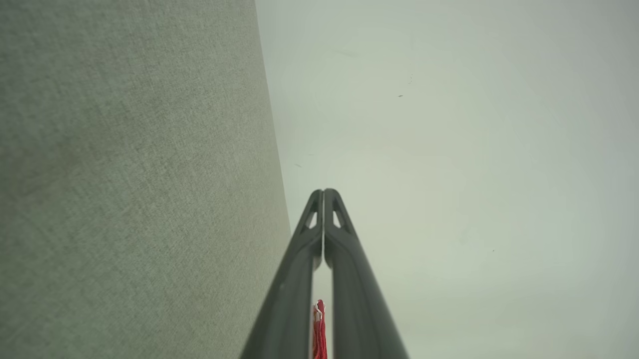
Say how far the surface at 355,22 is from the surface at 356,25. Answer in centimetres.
0.6 centimetres.
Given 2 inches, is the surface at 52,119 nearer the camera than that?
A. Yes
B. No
B.
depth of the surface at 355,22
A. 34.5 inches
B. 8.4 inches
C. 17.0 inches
C.
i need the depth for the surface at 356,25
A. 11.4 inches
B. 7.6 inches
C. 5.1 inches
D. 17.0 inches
D.
